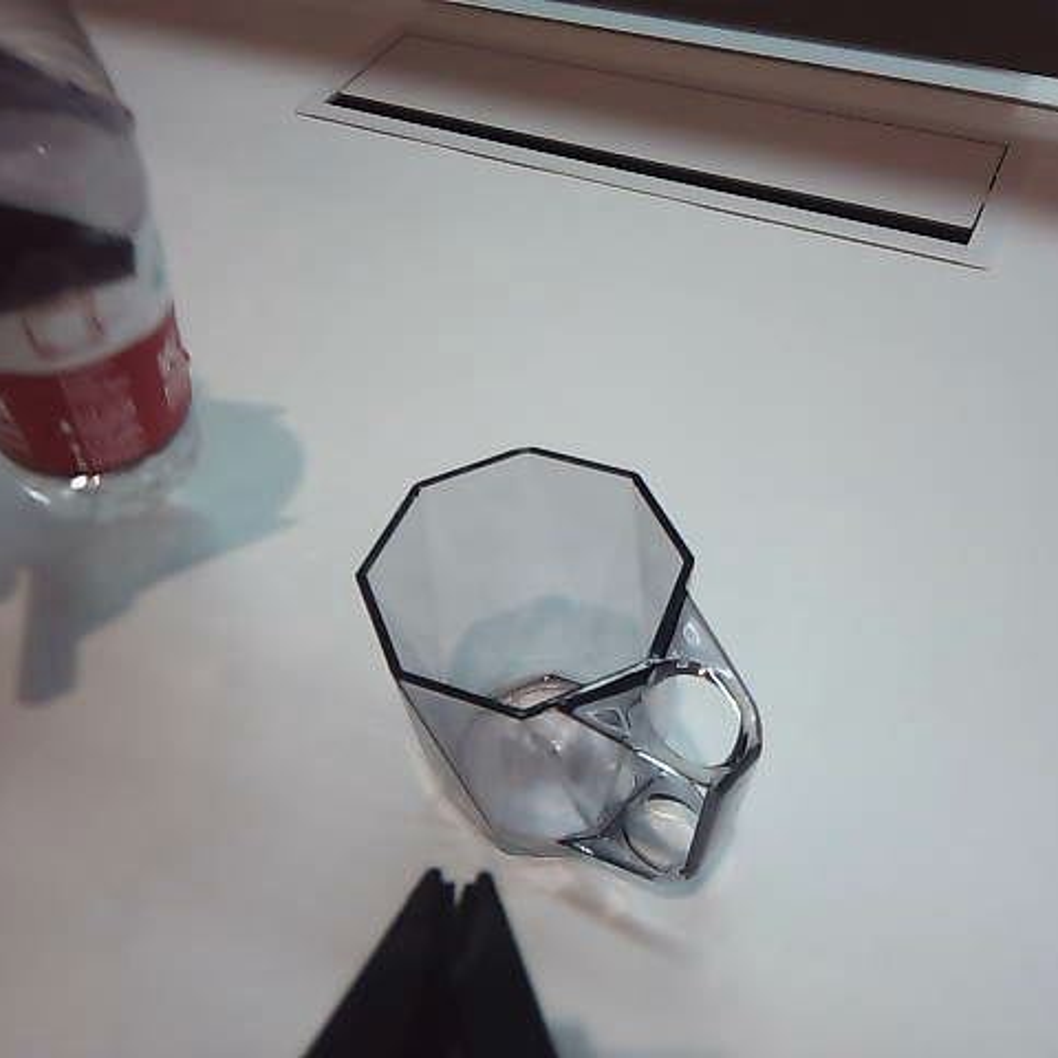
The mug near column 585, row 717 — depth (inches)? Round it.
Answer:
The depth is 9 in.
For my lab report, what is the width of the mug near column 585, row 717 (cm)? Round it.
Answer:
Somewhere near 8 cm.
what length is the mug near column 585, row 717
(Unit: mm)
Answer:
It's 132 mm long.
